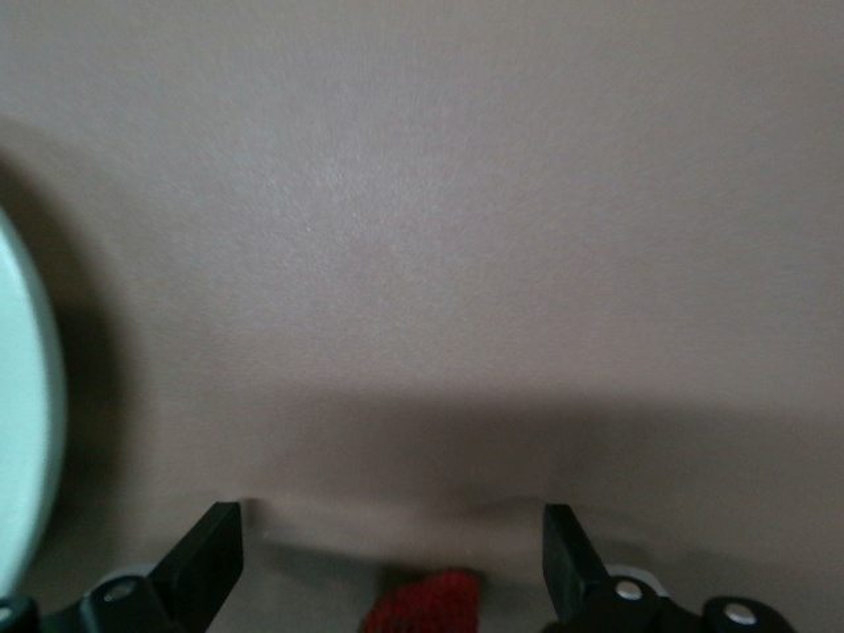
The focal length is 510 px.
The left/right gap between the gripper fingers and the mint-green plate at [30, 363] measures 8.7 cm left.
